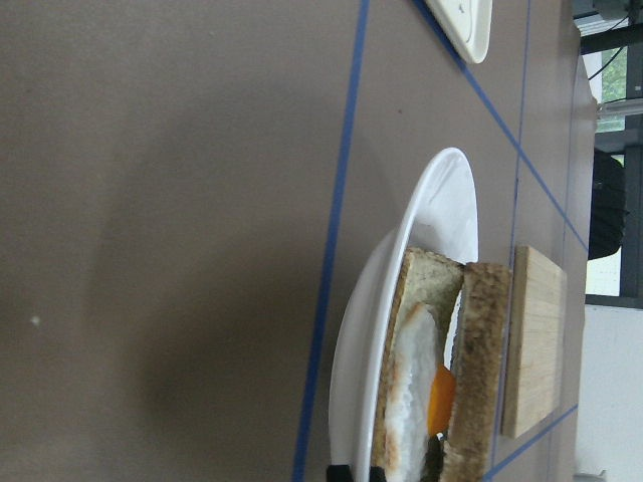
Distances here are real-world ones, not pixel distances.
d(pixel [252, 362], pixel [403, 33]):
24.7 cm.
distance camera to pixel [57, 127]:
14.1 cm.
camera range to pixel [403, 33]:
32.6 cm.
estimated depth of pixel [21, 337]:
13.5 cm.
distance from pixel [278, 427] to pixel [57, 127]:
16.1 cm.
